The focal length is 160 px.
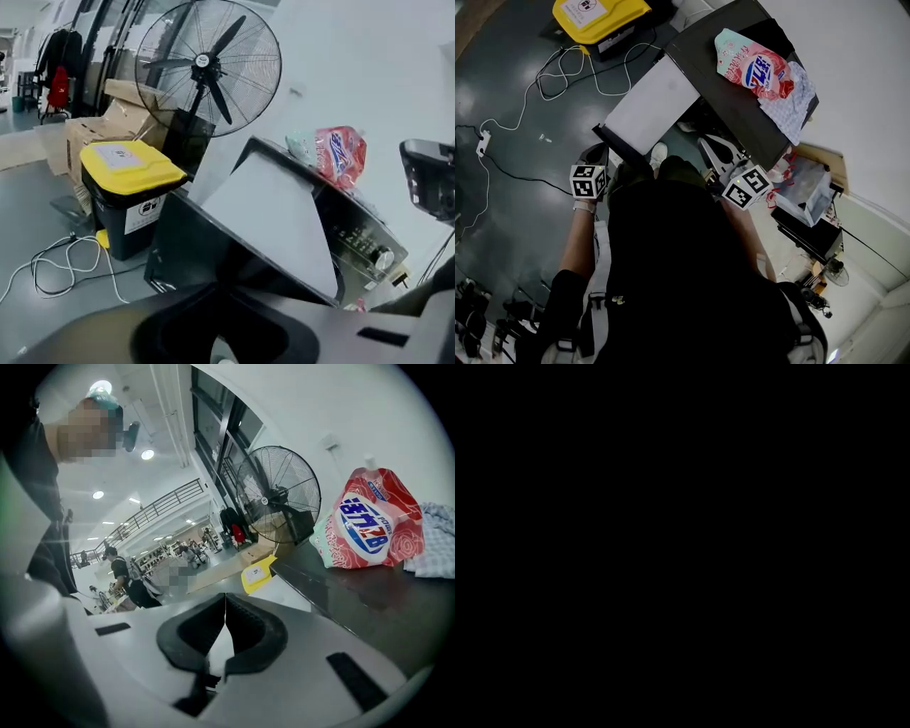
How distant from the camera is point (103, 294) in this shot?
1.648 ft

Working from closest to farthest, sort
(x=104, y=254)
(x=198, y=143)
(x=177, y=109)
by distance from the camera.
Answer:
(x=104, y=254) < (x=177, y=109) < (x=198, y=143)

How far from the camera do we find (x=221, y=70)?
0.800 m

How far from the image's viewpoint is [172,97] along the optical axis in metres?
1.274

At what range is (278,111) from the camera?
1.019 m

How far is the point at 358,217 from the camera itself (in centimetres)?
31.3

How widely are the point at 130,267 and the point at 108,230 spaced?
0.273 meters

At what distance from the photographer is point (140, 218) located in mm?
638

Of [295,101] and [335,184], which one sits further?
[295,101]

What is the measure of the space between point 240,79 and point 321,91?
54.3 cm

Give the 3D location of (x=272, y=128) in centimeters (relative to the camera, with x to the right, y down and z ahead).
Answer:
(30.9, -37.1, 105.9)

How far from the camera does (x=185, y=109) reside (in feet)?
4.815

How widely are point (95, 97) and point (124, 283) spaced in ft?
8.303

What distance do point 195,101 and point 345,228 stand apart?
968 millimetres

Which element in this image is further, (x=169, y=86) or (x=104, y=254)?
(x=169, y=86)

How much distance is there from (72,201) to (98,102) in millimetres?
1787

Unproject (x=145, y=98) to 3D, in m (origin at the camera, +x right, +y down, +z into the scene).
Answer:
(-0.603, -0.651, 1.049)

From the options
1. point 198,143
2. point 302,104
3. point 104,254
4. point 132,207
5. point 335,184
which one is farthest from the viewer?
point 198,143

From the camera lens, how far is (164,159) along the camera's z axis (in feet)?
2.473

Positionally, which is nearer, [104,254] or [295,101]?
[104,254]

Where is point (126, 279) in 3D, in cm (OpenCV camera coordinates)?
(-53.9, 50.6, 62.6)

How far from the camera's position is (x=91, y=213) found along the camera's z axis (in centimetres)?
71.3

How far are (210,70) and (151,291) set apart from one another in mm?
1222
